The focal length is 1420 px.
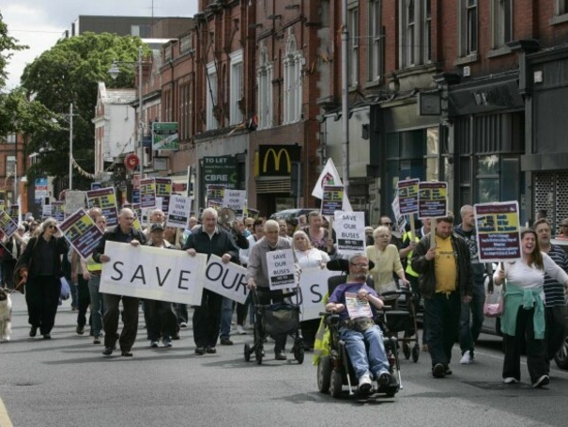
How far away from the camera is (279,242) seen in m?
18.4

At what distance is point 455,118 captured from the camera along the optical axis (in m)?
33.0

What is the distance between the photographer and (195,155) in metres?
61.6

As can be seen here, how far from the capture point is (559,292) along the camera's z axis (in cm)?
1537

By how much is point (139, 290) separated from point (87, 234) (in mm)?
2121

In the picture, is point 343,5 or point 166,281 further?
point 343,5

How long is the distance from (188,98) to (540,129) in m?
37.9

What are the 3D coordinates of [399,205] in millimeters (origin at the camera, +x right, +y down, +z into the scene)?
(1981, -137, 24382)

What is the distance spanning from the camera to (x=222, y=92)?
57523mm

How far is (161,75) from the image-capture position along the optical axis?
71166 millimetres

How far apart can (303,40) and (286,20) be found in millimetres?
2566

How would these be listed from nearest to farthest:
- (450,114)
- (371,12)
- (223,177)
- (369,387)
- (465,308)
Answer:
1. (369,387)
2. (465,308)
3. (450,114)
4. (371,12)
5. (223,177)

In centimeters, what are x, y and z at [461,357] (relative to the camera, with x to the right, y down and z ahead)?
(222, 180, 1776)

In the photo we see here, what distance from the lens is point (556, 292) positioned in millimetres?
15347

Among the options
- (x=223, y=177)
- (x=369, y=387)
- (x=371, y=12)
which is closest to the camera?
(x=369, y=387)

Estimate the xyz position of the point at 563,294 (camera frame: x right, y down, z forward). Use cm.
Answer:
(303, 88, 1541)

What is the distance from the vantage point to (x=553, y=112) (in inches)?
1106

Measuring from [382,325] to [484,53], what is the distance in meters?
18.1

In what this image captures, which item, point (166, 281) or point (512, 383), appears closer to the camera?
point (512, 383)

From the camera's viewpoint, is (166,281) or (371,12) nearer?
(166,281)

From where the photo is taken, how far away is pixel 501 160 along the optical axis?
30939mm

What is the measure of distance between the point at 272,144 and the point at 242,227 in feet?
76.0

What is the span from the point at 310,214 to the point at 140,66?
46.7m
